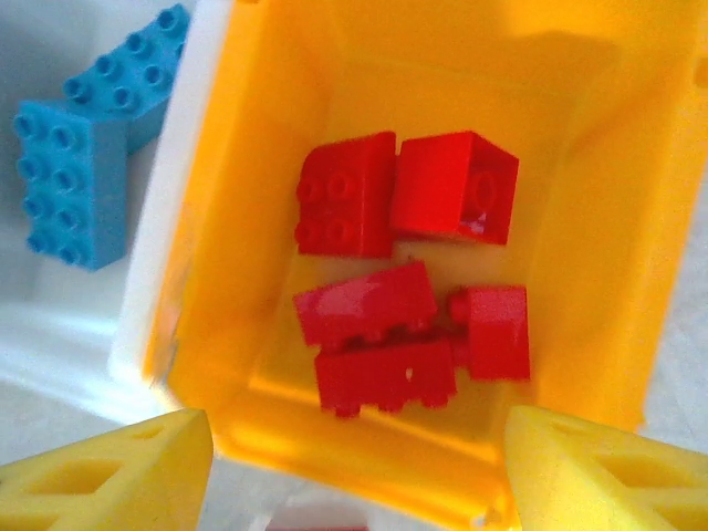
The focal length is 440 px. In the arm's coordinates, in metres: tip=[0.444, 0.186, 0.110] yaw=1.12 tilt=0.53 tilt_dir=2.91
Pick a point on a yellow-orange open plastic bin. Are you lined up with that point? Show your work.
Yellow-orange open plastic bin: pixel (620, 222)
Where the gripper would land: (376, 377)
Error right in the picture ≈ 0.067 m
Error up in the picture ≈ 0.047 m
Picture right, in the arm's axes = (cos(yaw), sin(yaw)) = (cos(1.12), sin(1.12)) = (0.436, 0.900)
Picture up, in the arm's axes = (-sin(yaw), cos(yaw)) = (-0.900, 0.436)
Move = error right × picture right + error up × picture up = 0.067 × (0.436, 0.900) + 0.047 × (-0.900, 0.436) = (-0.013, 0.081) m
Goal = tip + move = (0.444, 0.186) + (-0.013, 0.081) = (0.431, 0.267) m
Length of the move = √((-0.013)² + 0.081²) = 0.082 m
Lined up (within 0.02 m)? 0.082 ≥ 0.02, so no
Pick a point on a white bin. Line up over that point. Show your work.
White bin: pixel (135, 304)
Where the gripper would land: (376, 377)
Error right in the picture ≈ -0.061 m
Error up in the picture ≈ 0.027 m
Picture right, in the arm's axes = (cos(yaw), sin(yaw)) = (cos(1.12), sin(1.12)) = (0.436, 0.900)
Picture up, in the arm's axes = (-sin(yaw), cos(yaw)) = (-0.900, 0.436)
Move = error right × picture right + error up × picture up = -0.061 × (0.436, 0.900) + 0.027 × (-0.900, 0.436) = (-0.051, -0.043) m
Goal = tip + move = (0.444, 0.186) + (-0.051, -0.043) = (0.393, 0.143) m
Length of the move = √((-0.051)² + (-0.043)²) = 0.067 m
Lined up already (within 0.02 m)? 0.067 ≥ 0.02, so no
